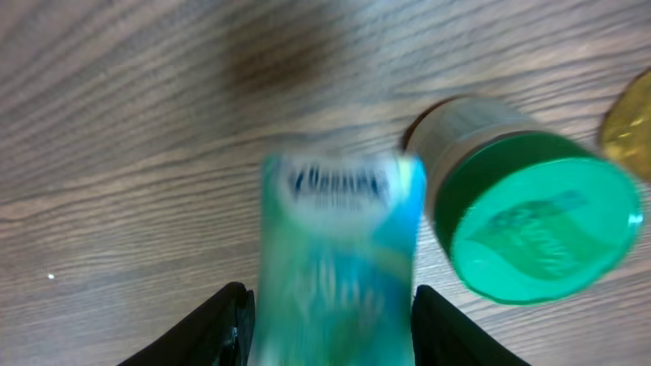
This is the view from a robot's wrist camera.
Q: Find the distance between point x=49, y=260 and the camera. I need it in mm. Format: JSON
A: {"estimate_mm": 228}
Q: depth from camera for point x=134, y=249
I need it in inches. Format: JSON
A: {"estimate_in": 8.8}
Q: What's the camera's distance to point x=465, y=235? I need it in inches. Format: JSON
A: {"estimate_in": 4.6}
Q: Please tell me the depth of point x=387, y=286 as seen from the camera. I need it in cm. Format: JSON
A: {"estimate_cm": 8.7}
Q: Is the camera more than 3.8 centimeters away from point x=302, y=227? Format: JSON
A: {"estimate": true}
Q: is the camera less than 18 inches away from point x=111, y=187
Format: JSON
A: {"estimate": true}
